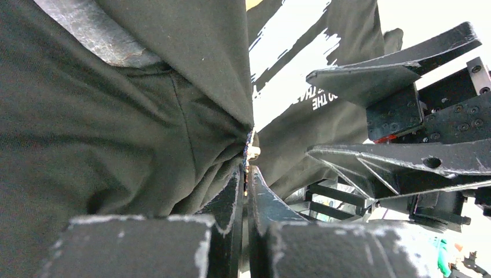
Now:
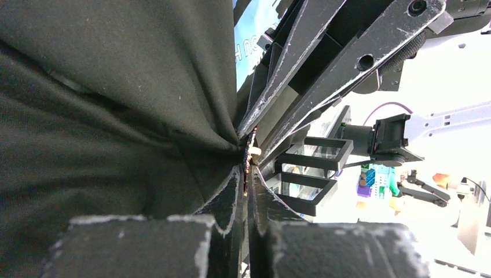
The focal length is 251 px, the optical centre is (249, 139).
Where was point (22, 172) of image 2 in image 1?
[132, 134]
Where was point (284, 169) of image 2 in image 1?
[314, 199]
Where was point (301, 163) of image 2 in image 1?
[332, 195]
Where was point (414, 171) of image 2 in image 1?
[473, 254]
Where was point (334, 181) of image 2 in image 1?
[360, 217]
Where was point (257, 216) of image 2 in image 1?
on the gripper
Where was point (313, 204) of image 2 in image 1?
hidden
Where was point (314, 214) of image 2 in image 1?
hidden
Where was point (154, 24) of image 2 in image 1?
[230, 57]
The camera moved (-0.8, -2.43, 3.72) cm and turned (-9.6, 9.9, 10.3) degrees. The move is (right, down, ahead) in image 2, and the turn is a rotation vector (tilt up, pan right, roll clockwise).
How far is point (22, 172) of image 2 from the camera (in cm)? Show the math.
Same point in image 1: (132, 134)
Lens distortion: small
Without the rotation = (132, 134) rotated by (9.6, -9.9, -10.3) degrees = (70, 117)
Shift in y = 117 − 172 = -55 px
Pixels from centre = 117 − 139 = -22 px
Depth = (focal length × move down − pixels from centre × move ahead) / shift = (251 × (-2.43) − (-22) × 3.72) / (-55) = (-609.93 − (-81.84)) / (-55) = -528.09 / (-55) = 9.6 cm
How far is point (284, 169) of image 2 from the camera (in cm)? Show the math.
Same point in image 1: (314, 199)
Lens distortion: small
Without the rotation = (314, 199) rotated by (9.6, -9.9, -10.3) degrees = (274, 147)
Shift in y = 147 − 169 = -22 px
Pixels from centre = 147 − 139 = 8 px
Depth = (focal length × move down − pixels from centre × move ahead) / shift = (251 × (-2.43) − 8 × 3.72) / (-22) = (-609.93 − 29.76) / (-22) = -639.69 / (-22) = 29.1 cm
